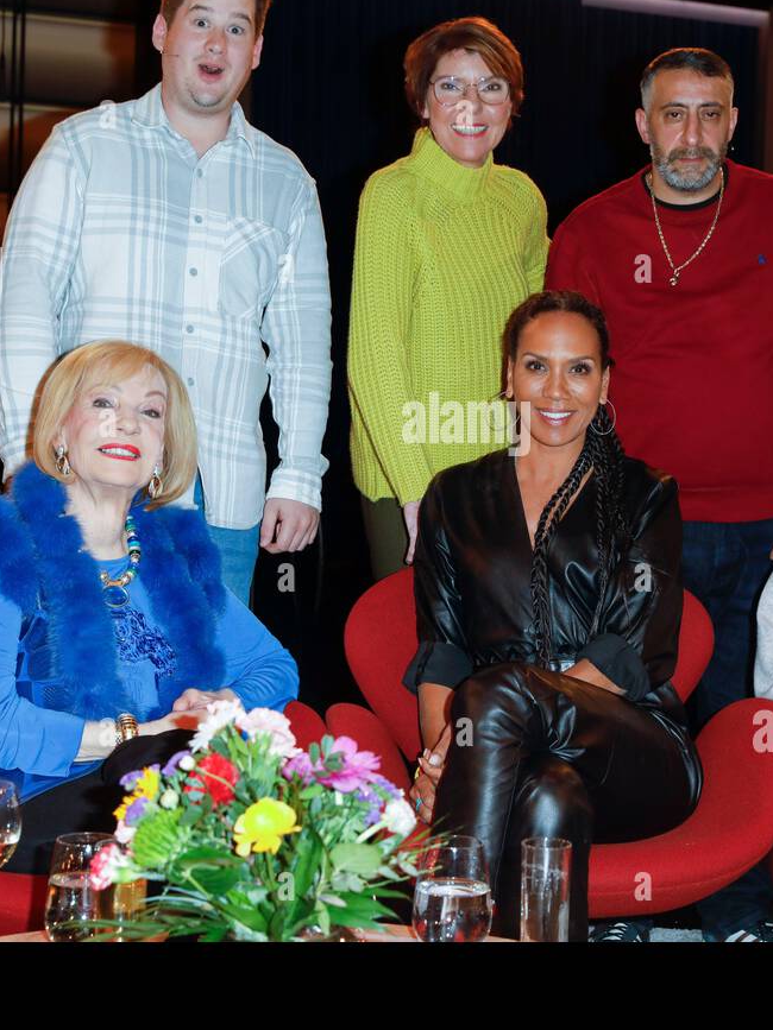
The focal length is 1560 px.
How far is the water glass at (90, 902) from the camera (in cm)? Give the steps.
Opposite edges: (95, 832), (95, 939)
True size ~ 11.1 cm
Apparent size = 939 - 832 = 107 px
Depth = focal length * true size / apparent size = 1560 * 11.1 / 107 = 161.8 cm
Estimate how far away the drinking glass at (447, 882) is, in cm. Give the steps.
Opposite edges: (451, 835), (451, 942)
True size ~ 11.3 cm
Apparent size = 942 - 835 = 107 px
Depth = focal length * true size / apparent size = 1560 * 11.3 / 107 = 164.7 cm
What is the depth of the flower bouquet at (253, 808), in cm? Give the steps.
Opposite edges: (94, 856), (418, 856)
True size ~ 32.6 cm
Apparent size = 418 - 94 = 324 px
Depth = focal length * true size / apparent size = 1560 * 32.6 / 324 = 157.0 cm
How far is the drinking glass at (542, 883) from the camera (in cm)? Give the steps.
Opposite edges: (547, 837), (543, 942)
True size ~ 11.5 cm
Apparent size = sqrt((547 - 543)**2 + (942 - 837)**2) = 105 px
Depth = focal length * true size / apparent size = 1560 * 11.5 / 105 = 170.9 cm
